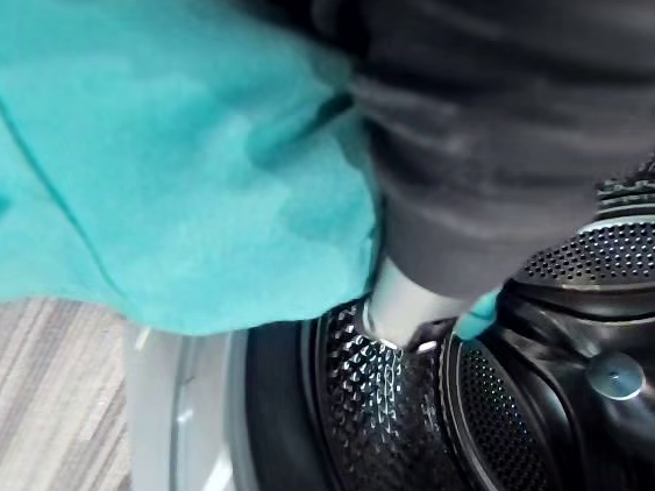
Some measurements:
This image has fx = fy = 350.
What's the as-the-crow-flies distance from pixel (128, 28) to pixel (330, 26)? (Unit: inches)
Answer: My estimate is 1.4 in.
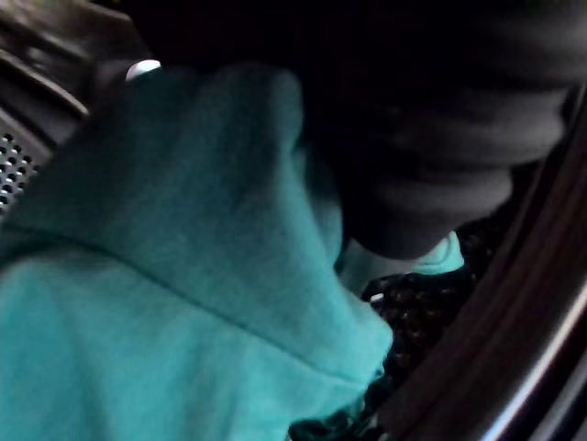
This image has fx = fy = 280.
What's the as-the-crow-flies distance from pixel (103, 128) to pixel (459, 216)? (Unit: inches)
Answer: My estimate is 3.3 in.
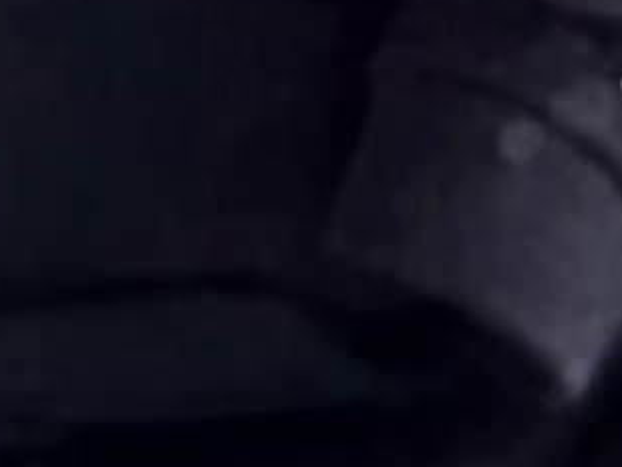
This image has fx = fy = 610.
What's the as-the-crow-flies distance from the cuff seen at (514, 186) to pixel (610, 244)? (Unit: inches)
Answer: My estimate is 0.6 in.
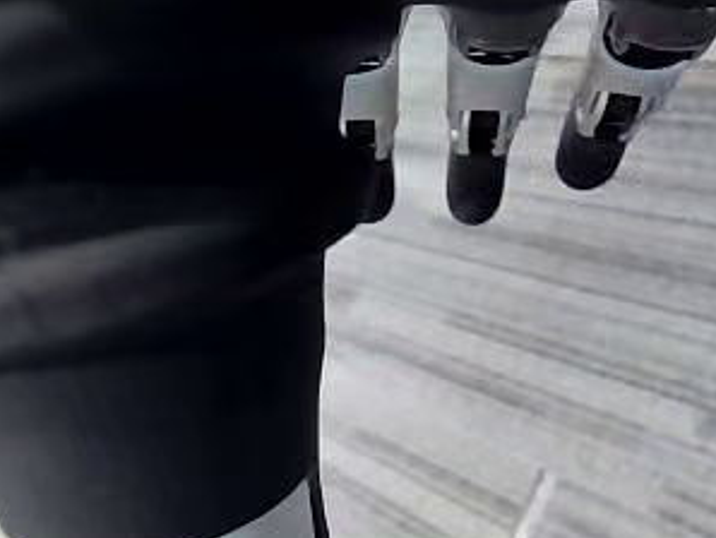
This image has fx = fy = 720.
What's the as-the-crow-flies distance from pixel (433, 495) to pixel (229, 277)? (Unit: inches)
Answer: My estimate is 20.5 in.
